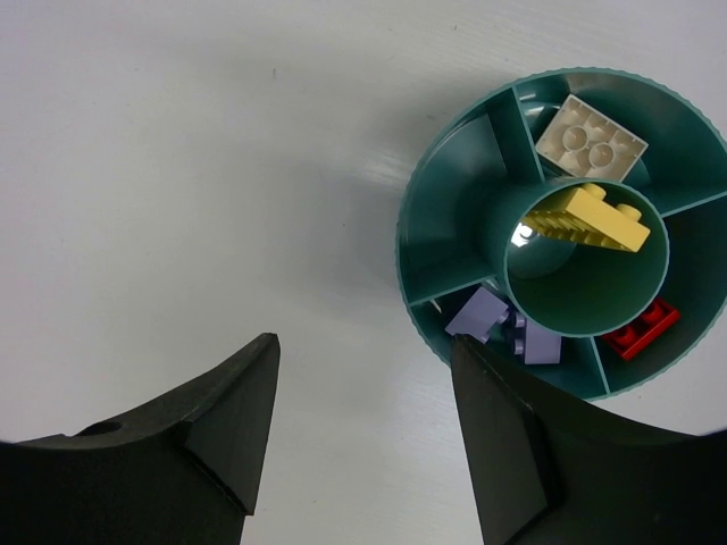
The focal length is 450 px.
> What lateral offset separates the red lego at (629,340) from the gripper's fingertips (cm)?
12.6cm right
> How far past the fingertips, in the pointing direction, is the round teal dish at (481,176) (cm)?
13.4cm
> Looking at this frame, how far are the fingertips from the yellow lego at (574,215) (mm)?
91mm
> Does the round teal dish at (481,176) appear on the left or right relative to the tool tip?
right
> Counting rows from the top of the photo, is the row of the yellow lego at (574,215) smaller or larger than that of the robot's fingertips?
smaller
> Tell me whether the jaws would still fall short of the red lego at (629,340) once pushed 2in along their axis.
no
